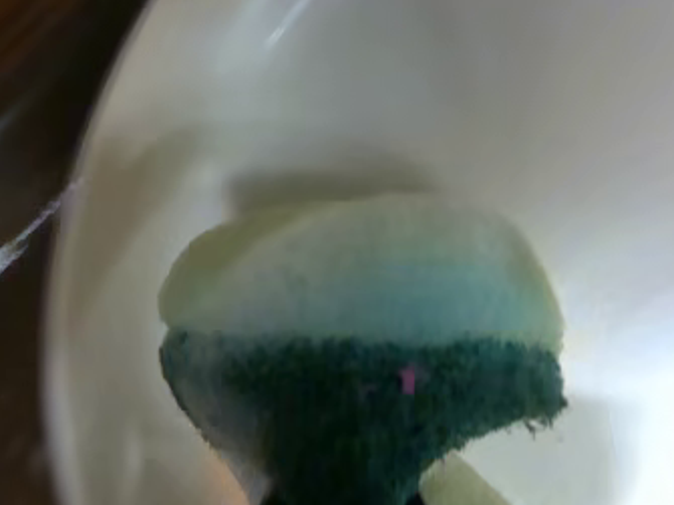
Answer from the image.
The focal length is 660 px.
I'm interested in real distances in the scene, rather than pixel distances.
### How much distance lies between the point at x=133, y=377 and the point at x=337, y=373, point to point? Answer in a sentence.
The direct distance between the point at x=133, y=377 and the point at x=337, y=373 works out to 5 centimeters.

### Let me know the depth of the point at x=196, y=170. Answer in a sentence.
From the lens, the point at x=196, y=170 is about 10 centimeters away.

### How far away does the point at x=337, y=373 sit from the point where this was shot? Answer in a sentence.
In this image, the depth of the point at x=337, y=373 is roughly 7 centimeters.

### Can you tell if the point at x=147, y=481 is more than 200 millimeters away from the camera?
no

